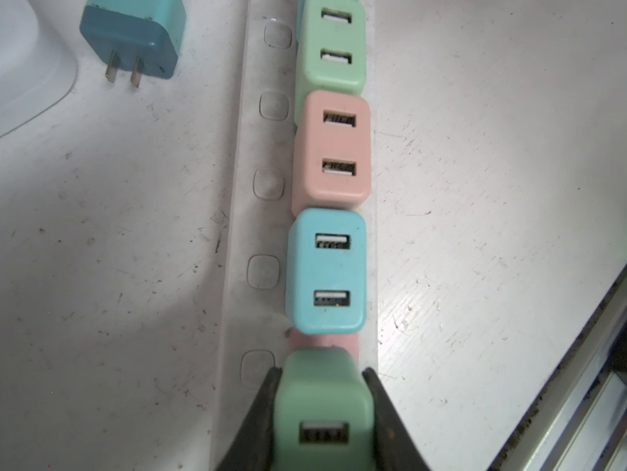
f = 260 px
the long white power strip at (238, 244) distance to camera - 13.1 centimeters.
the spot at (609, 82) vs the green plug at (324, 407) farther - The spot at (609, 82).
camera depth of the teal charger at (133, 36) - 14.3 centimeters.
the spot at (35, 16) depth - 13.4 centimeters.
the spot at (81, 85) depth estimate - 16.0 centimeters.
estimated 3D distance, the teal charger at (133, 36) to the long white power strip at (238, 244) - 12.2 centimeters.
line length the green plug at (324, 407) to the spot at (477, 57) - 25.7 centimeters.
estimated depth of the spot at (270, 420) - 7.4 centimeters.
